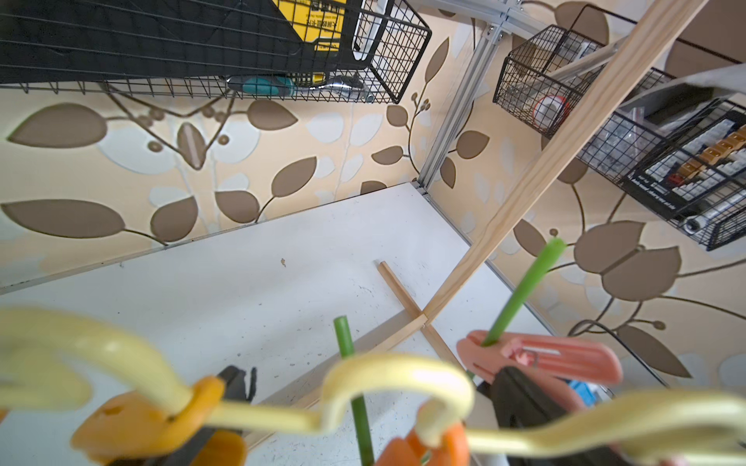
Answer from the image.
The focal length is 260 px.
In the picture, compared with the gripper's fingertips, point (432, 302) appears higher.
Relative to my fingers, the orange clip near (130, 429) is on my left.
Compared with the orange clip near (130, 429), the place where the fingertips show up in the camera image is higher.
